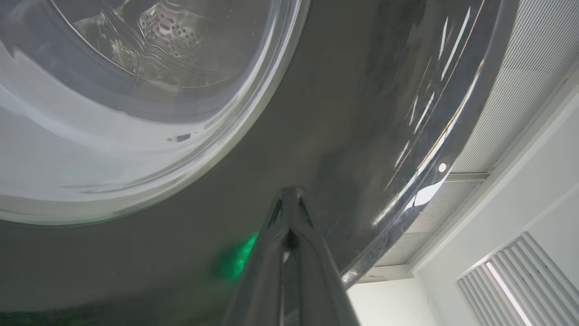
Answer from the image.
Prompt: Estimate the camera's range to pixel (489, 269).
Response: 1.714 m

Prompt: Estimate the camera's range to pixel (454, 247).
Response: 2.003 m

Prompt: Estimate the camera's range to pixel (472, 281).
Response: 1.817 m

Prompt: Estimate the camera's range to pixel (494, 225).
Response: 1.698 m

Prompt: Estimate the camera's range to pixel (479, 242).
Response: 1.787 m

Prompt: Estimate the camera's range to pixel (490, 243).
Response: 1.715 m

